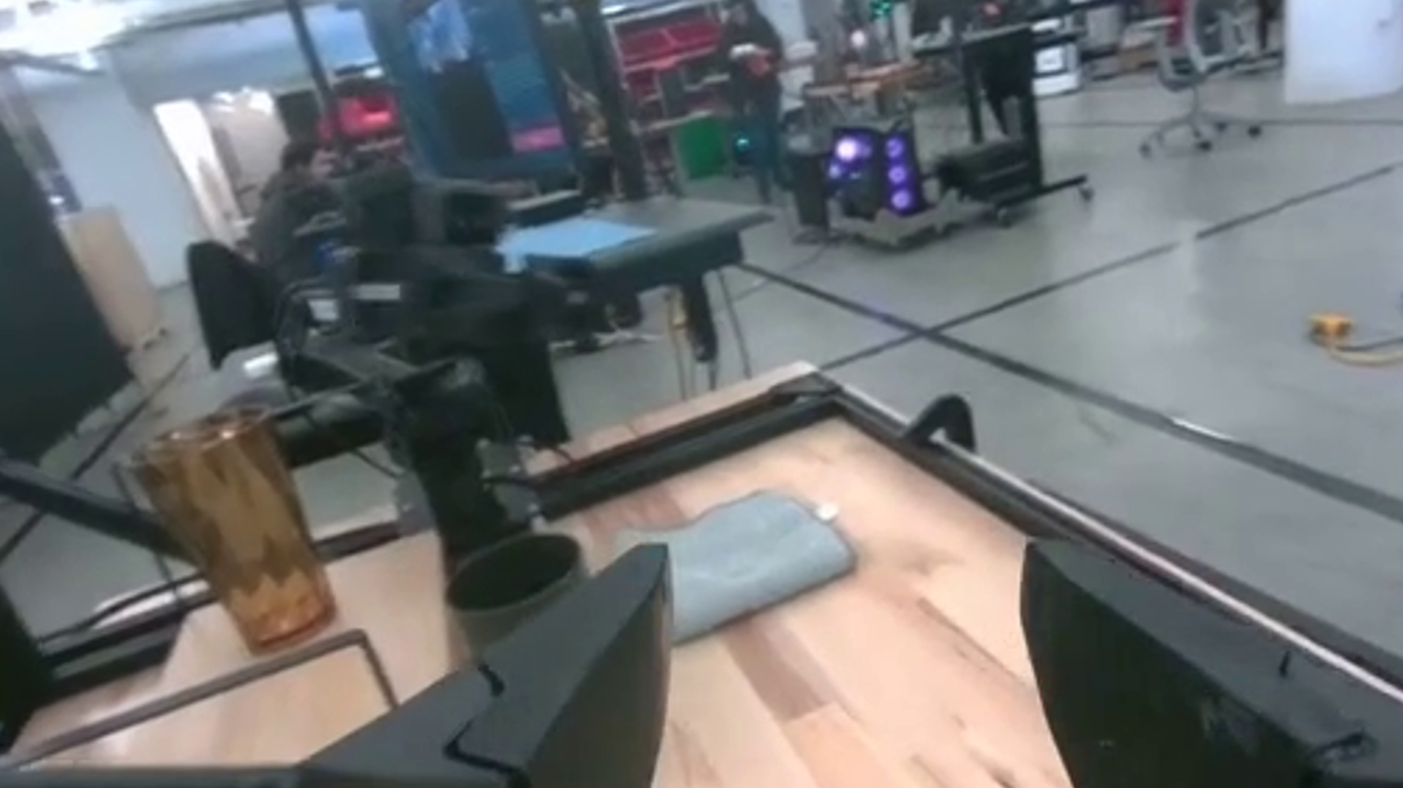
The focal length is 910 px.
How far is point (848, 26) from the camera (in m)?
5.118
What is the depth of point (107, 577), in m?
2.991
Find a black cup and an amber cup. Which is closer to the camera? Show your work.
Black cup: pixel (498, 579), depth ≈ 50.8 cm
Amber cup: pixel (213, 473), depth ≈ 58.3 cm
Compare the depths: 50.8 < 58.3
Closer: black cup
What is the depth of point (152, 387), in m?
4.862
